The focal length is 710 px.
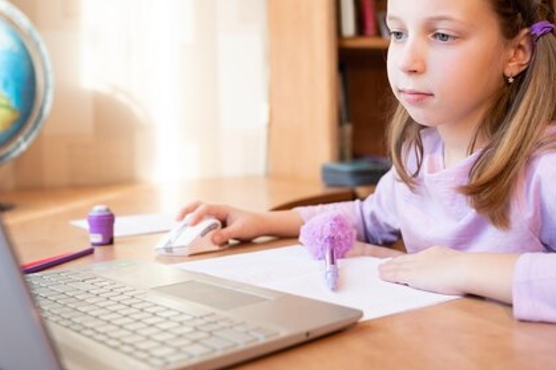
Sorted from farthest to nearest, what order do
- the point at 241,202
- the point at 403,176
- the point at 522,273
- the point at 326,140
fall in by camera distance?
the point at 326,140 → the point at 241,202 → the point at 403,176 → the point at 522,273

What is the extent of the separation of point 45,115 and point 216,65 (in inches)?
22.8

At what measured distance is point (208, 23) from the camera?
201cm

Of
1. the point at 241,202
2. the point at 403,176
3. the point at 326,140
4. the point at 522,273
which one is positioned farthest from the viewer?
the point at 326,140

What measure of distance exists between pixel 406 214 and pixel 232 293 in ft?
1.40

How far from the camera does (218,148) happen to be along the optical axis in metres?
2.06

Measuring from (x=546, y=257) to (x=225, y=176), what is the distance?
4.80 ft

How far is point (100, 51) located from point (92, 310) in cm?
137

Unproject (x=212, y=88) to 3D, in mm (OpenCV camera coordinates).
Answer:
(-188, -276, 2034)

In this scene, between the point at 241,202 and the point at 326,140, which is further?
the point at 326,140

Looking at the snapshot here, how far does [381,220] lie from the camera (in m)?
1.13

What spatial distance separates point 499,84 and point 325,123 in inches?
35.4

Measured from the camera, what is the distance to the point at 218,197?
157 centimetres

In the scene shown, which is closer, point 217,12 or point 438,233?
point 438,233

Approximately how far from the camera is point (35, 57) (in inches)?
68.0

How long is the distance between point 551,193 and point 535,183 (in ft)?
0.12

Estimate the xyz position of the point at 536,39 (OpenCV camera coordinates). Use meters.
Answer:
(0.34, -0.19, 0.92)

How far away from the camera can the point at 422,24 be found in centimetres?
88

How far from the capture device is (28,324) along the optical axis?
43cm

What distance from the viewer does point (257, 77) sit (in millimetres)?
2085

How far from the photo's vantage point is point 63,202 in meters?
1.59

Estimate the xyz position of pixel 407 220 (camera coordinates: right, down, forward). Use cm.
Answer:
(19, 5, 105)

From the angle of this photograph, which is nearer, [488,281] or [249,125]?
[488,281]
